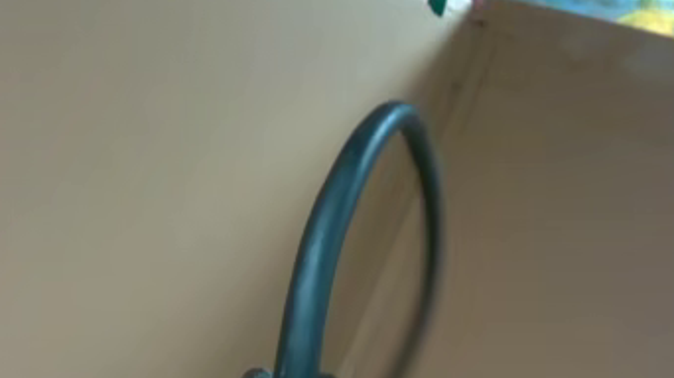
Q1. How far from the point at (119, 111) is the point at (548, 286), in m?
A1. 0.642 meters or so.

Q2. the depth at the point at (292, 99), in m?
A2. 0.766 meters.

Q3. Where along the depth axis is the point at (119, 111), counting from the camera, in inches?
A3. Roughly 23.3 inches.

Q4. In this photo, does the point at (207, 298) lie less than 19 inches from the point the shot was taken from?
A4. No.

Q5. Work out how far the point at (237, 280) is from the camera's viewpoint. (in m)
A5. I'd say 0.832 meters.

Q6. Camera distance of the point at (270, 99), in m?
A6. I'd say 0.739 meters.

